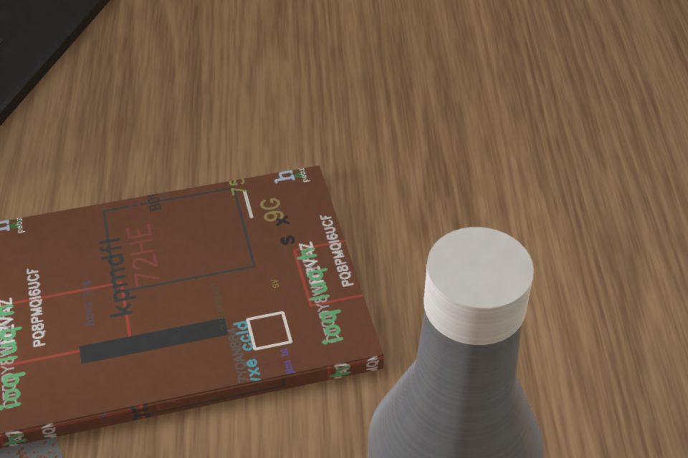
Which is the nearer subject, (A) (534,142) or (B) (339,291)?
(B) (339,291)

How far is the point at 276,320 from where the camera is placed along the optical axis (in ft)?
1.916

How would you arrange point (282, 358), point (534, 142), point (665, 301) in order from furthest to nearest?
1. point (534, 142)
2. point (665, 301)
3. point (282, 358)

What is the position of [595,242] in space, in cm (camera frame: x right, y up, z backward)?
(14.0, -0.8, -63.6)

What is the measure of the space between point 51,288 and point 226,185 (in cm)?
11.5

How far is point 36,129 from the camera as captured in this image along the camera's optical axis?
0.696m

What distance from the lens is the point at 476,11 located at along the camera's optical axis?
77.6 cm

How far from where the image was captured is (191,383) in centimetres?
55.8

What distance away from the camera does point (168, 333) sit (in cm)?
57.8

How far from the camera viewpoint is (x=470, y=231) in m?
0.331

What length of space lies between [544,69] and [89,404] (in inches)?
14.37

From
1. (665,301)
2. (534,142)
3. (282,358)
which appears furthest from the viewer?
(534,142)

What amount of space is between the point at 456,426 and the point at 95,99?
0.433m

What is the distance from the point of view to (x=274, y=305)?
1.937 ft

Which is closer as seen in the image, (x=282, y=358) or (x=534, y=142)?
(x=282, y=358)

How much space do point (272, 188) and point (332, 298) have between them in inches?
3.41

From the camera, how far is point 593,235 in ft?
2.099

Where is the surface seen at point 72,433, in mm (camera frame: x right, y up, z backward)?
(-131, -99, -551)

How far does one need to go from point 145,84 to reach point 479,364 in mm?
446

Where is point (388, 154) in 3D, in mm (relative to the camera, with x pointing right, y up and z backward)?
(26, 45, -683)

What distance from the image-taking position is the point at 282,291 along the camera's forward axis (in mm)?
597

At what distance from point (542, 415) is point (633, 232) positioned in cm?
13.8
